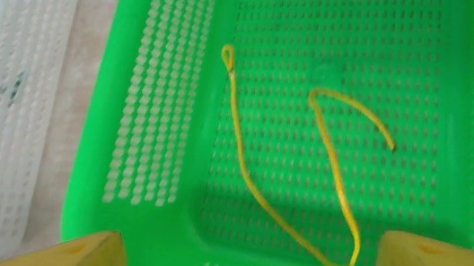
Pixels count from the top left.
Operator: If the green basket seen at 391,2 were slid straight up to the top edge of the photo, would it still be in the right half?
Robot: Yes.
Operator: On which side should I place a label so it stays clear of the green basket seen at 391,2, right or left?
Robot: Left.
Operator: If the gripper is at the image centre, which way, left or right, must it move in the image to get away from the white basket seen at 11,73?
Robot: Right.
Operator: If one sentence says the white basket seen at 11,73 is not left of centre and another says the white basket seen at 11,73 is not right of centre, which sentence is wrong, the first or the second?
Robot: The first.
